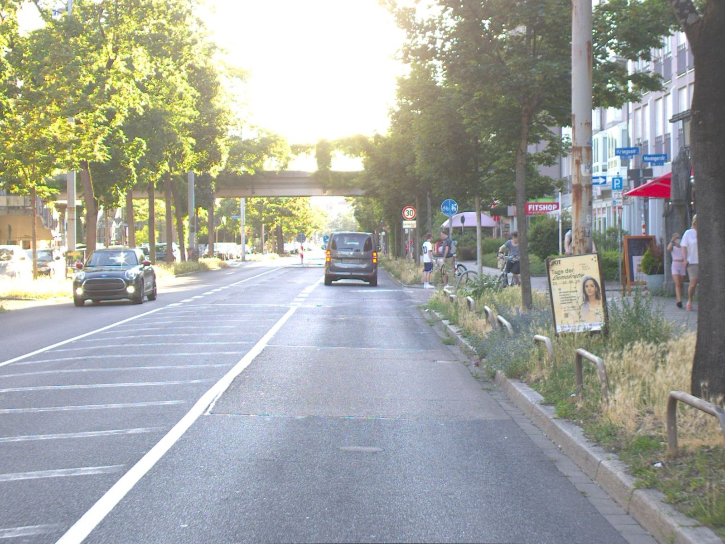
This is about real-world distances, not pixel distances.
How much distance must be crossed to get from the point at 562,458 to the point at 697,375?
183 centimetres

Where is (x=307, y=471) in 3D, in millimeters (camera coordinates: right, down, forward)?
(-376, 1346, 10581)

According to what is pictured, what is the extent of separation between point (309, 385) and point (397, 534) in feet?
28.1

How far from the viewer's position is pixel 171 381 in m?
17.1

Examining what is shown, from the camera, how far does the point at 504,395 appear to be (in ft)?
53.8

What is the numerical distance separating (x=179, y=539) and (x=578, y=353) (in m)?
9.17

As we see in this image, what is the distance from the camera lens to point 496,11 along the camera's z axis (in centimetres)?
2400

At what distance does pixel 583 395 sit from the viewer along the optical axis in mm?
14032

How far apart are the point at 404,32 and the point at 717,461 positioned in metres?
16.3

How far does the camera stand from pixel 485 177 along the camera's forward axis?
105 ft

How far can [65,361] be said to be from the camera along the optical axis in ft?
65.0

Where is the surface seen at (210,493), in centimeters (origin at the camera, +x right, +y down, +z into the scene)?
(-94, 136, 963)

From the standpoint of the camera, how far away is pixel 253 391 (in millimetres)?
16126

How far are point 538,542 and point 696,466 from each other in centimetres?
175

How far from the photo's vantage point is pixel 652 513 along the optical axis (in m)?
8.64

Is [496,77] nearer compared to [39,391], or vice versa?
[39,391]

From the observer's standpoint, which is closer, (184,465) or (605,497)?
(605,497)

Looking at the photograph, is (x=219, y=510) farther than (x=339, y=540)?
Yes

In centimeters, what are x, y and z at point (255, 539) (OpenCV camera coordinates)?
(-56, 139, 812)

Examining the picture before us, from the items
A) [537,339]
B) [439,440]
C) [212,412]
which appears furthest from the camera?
[537,339]

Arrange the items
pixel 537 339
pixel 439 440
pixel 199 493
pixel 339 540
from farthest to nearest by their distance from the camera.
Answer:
1. pixel 537 339
2. pixel 439 440
3. pixel 199 493
4. pixel 339 540

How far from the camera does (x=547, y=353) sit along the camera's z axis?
16384 mm

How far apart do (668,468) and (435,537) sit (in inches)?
78.6
